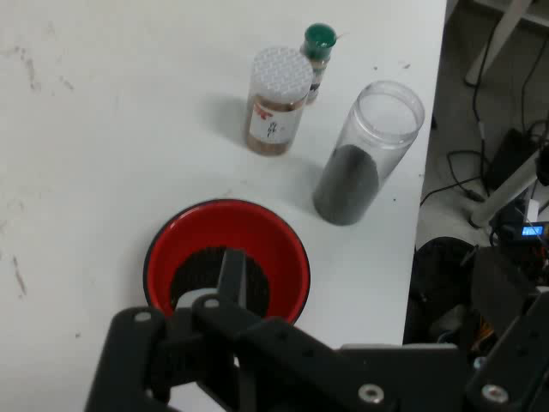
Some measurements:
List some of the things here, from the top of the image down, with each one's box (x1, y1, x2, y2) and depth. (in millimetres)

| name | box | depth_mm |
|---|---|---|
| green-capped bottle | [300, 23, 337, 104] | 584 |
| spice jar with white lid | [245, 47, 313, 155] | 529 |
| clear plastic jar | [313, 82, 425, 225] | 454 |
| black powder | [313, 144, 379, 225] | 519 |
| red bowl | [143, 199, 310, 323] | 536 |
| black powder | [171, 246, 269, 318] | 532 |

